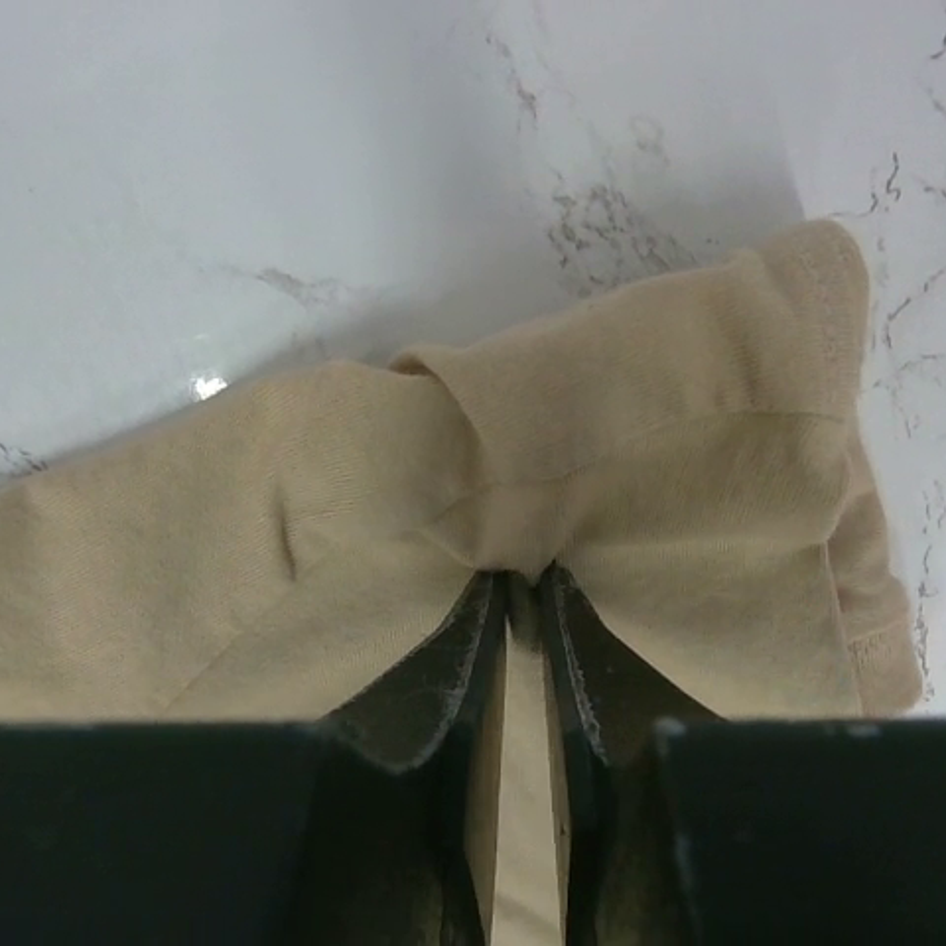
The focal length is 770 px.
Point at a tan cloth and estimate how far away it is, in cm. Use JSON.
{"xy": [241, 562], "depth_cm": 14.1}
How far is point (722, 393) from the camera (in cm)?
13.3
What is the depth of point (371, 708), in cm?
8.2
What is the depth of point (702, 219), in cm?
13.1
